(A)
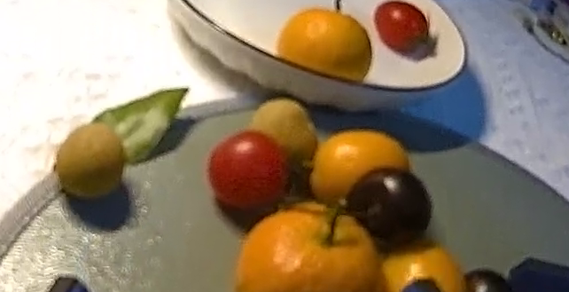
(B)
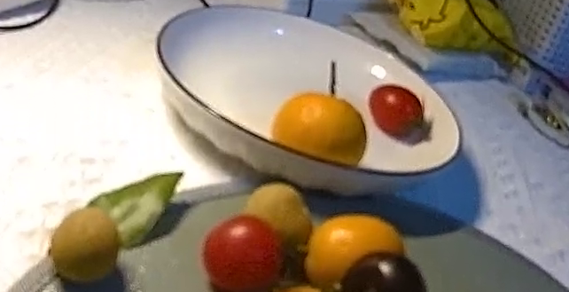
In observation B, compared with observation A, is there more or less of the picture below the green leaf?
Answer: less
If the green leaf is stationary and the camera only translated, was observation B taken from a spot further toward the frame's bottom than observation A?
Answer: no
